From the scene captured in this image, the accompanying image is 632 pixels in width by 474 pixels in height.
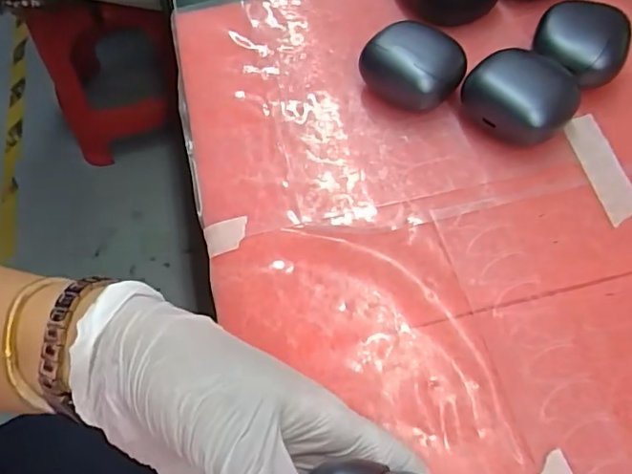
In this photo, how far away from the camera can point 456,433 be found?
0.225 meters

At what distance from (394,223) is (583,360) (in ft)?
0.353

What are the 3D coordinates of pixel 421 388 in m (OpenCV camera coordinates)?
(0.047, 0.067, 0.236)

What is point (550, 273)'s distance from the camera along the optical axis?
25.7 cm

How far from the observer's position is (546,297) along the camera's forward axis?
25.2 cm

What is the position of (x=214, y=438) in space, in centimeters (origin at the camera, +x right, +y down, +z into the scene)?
(-3.2, 6.3, 16.8)

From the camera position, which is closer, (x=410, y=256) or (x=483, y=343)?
(x=483, y=343)

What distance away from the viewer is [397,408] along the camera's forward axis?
232mm

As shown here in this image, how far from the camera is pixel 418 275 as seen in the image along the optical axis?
0.263 meters

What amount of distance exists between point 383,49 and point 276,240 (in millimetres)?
127

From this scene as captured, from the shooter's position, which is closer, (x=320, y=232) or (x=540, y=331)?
(x=540, y=331)

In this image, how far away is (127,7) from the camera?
947mm

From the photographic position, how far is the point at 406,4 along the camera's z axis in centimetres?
35.6

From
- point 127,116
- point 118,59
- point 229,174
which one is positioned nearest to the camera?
point 229,174

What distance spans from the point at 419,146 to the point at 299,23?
0.434 feet

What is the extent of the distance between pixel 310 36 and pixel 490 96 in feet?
0.431

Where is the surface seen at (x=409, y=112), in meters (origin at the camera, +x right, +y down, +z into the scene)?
(0.055, -0.073, 0.314)

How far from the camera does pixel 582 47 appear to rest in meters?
0.296

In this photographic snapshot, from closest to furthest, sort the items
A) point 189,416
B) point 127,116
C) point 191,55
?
point 189,416, point 191,55, point 127,116

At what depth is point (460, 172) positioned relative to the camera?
11.50 inches

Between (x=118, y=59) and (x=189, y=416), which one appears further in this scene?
(x=118, y=59)

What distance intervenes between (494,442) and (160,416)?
0.445 ft

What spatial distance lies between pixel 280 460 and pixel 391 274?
0.394ft
